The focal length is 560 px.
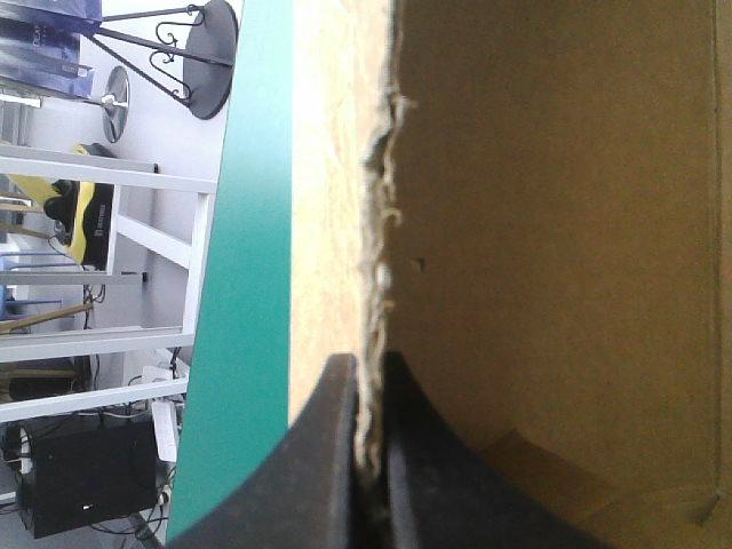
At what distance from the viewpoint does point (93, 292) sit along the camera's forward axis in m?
3.671

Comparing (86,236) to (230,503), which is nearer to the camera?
(230,503)

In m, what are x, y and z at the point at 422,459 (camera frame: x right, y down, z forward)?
(0.008, 0.029, 0.078)

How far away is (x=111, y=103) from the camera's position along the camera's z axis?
370.1 cm

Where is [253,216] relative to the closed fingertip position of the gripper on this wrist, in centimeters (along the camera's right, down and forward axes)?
(-10.2, -5.9, 40.3)

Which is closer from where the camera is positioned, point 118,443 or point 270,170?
point 270,170

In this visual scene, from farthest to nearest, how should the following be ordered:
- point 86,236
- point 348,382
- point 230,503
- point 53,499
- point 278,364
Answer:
point 86,236 → point 53,499 → point 278,364 → point 348,382 → point 230,503

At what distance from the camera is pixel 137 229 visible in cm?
298.0

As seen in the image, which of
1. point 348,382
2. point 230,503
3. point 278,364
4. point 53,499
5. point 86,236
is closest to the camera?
point 230,503

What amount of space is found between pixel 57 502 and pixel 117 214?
1520 mm

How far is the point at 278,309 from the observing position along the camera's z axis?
48.2cm

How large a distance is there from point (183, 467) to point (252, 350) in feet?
0.614

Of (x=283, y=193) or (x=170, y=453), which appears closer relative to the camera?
(x=283, y=193)

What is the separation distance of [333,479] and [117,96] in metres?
4.025

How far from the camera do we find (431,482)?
0.235 feet

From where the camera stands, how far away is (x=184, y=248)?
8.180 feet

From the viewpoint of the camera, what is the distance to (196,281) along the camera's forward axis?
2.317 m

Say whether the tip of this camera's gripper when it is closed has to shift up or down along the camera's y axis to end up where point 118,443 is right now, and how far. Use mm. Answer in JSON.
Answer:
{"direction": "down", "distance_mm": 837}

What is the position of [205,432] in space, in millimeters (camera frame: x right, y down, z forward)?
(-157, 187, 572)

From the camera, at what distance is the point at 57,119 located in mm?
4044

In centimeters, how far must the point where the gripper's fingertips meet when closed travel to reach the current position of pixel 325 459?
4.3

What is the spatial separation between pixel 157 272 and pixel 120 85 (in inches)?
52.08

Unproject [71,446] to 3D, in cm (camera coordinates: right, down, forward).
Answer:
(-122.6, 84.4, 241.2)

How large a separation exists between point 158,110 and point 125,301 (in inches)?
45.77

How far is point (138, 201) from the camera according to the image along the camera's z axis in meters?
3.245

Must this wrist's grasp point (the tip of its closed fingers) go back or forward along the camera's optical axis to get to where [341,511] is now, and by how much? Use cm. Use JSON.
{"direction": "back", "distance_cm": 5.4}
